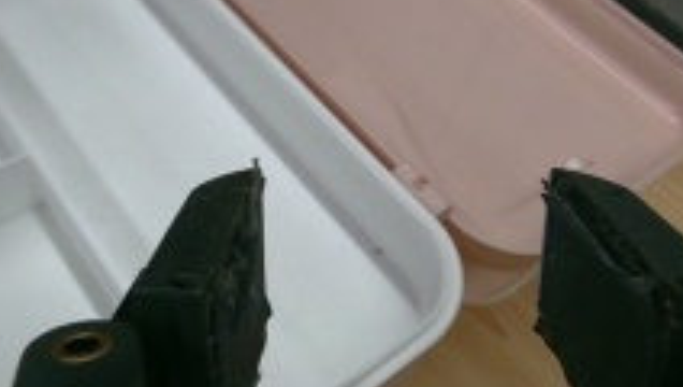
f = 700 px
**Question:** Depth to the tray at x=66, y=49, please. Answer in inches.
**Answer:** Approximately 9.8 in.

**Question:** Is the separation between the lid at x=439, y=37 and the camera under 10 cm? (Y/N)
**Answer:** N.

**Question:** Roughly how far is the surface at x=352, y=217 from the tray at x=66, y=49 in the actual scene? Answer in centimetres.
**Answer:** 12.1 cm

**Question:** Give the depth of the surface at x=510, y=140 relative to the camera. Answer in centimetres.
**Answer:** Approximately 27.2 cm.

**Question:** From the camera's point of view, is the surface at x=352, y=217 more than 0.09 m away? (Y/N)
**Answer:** Y.

